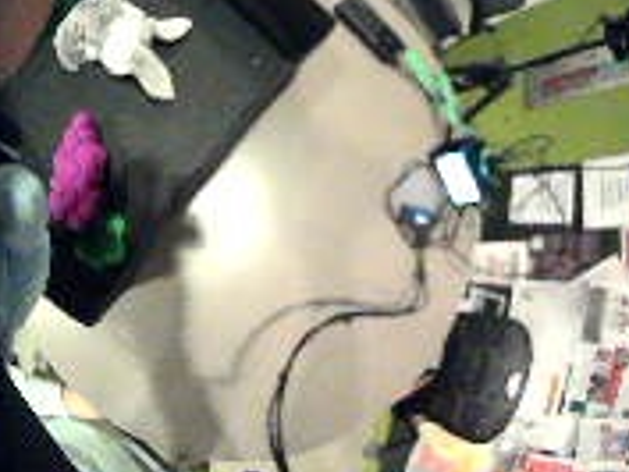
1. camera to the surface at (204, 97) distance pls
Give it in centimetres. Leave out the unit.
29.9
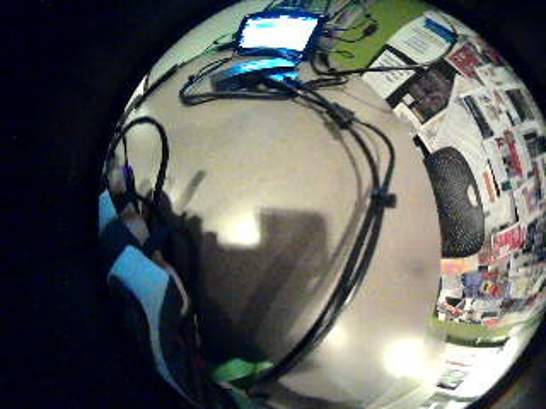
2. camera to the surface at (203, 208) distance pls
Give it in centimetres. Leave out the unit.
6.3
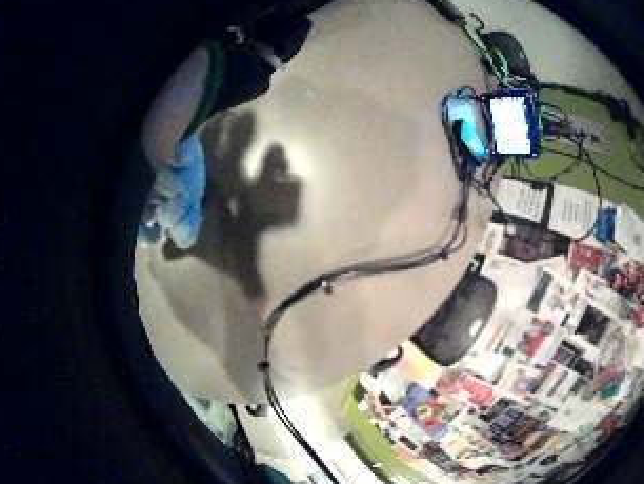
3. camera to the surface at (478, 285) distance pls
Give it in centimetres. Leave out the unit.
43.4
